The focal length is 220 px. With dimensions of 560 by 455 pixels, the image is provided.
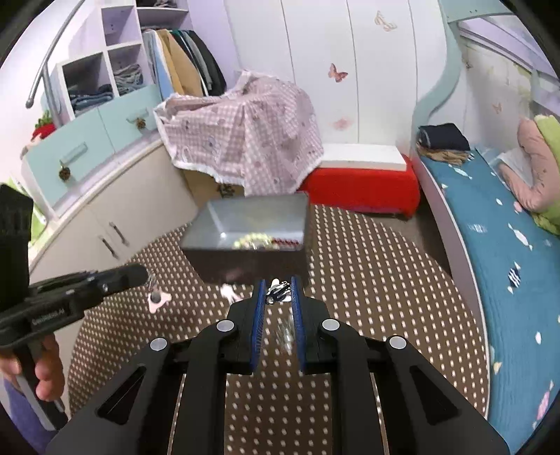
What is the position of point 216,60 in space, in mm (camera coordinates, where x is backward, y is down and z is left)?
(-1059, -1146, 399)

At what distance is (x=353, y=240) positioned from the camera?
28.3cm

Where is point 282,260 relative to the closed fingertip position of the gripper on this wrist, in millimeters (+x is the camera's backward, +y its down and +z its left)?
(-84, -9, -5)

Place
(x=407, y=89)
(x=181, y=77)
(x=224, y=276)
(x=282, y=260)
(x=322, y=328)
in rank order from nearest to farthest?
(x=322, y=328) < (x=282, y=260) < (x=224, y=276) < (x=181, y=77) < (x=407, y=89)

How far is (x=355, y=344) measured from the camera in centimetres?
6.5

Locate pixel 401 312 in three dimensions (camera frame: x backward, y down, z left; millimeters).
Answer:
(-193, 84, -134)

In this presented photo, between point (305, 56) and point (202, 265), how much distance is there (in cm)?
140.0

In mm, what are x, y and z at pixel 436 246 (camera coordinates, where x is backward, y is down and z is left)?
(-1036, 82, -962)

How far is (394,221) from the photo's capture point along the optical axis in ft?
4.143

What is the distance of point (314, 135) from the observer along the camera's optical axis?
1.175m

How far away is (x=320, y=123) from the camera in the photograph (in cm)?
131.5

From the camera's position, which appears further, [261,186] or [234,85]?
[234,85]

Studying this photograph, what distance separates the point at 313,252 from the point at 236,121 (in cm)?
62.0

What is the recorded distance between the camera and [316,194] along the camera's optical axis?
4.239ft

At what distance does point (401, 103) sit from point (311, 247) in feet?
4.467

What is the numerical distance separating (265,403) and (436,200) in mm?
1093

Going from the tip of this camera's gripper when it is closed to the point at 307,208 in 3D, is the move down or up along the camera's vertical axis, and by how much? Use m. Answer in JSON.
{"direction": "up", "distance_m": 0.064}

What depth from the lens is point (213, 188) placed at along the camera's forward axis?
99.7cm

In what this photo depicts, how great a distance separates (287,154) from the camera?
1.000 m

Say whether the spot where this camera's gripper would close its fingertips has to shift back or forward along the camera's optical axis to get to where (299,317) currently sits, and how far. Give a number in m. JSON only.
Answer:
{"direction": "back", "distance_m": 0.044}

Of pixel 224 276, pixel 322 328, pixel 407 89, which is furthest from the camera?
pixel 407 89

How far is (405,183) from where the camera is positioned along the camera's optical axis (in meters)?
1.068

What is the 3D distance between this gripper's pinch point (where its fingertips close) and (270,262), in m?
0.090

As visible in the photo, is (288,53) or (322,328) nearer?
(322,328)

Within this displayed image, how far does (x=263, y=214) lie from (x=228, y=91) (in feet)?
4.024

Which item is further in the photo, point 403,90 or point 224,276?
point 403,90

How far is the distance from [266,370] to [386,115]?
150.3cm
